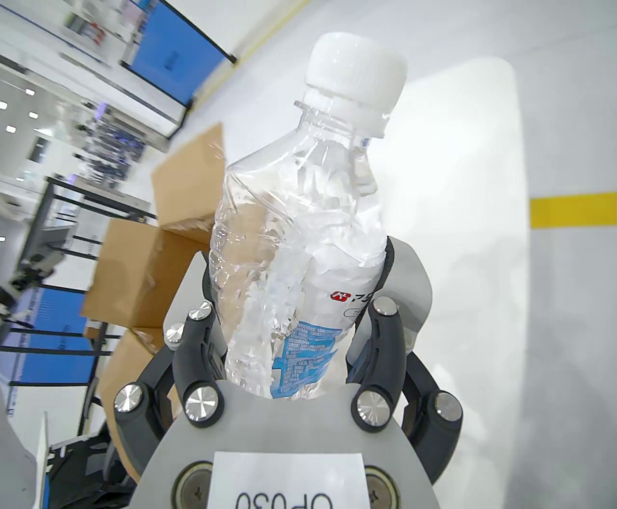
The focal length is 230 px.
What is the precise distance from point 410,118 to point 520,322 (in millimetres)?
305

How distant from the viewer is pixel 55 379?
9.487 ft

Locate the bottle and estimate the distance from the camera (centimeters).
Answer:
(309, 250), 8.4 centimeters

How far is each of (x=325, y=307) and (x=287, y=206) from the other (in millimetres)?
41

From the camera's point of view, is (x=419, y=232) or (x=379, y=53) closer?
(x=379, y=53)

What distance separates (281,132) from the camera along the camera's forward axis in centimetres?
176.0

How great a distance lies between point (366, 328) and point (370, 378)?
0.020m

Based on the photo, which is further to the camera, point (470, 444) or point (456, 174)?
point (456, 174)

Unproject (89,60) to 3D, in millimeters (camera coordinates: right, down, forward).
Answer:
(-2759, -2710, 2992)

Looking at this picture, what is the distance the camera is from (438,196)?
28.2cm

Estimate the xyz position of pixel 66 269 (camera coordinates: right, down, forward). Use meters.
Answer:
(-3.159, 0.236, 3.262)

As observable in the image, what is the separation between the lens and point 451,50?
93.7cm

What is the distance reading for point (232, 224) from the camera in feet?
0.302

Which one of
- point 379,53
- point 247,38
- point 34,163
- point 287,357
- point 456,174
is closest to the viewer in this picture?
point 379,53

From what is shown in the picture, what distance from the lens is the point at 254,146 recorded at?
2.010 m

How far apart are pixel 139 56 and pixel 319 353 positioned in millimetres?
4480

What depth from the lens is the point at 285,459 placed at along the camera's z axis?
5.0 cm

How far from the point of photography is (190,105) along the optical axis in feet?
12.438
